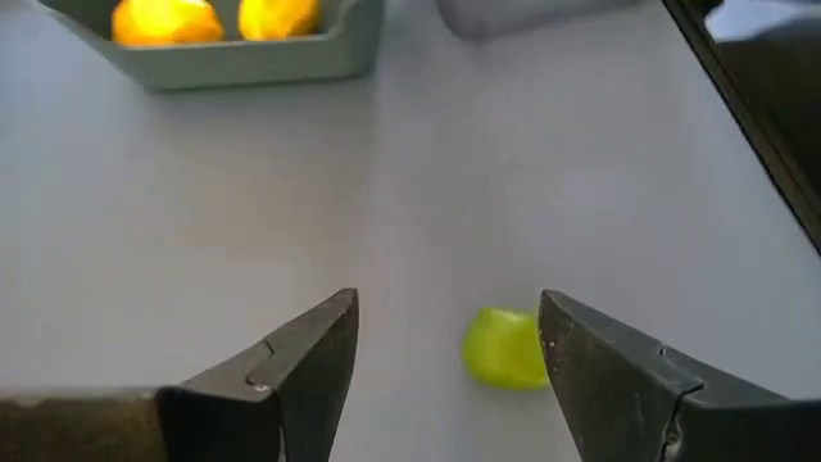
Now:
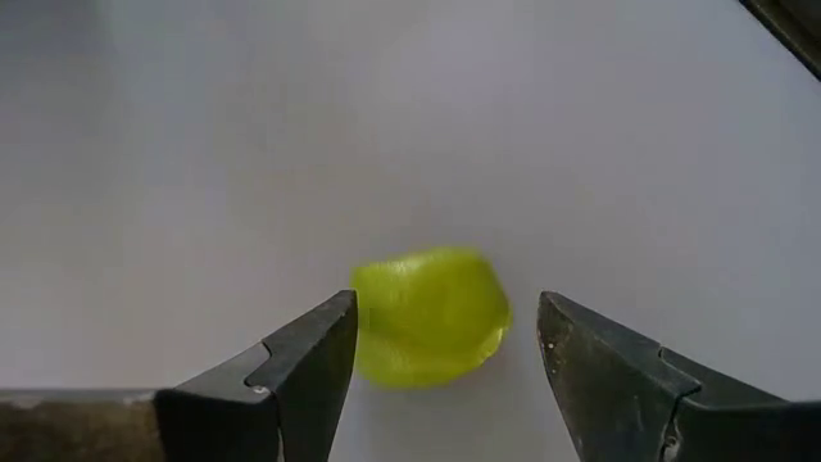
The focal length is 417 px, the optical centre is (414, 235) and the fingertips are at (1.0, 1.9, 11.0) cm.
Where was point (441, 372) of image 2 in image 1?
[522, 382]
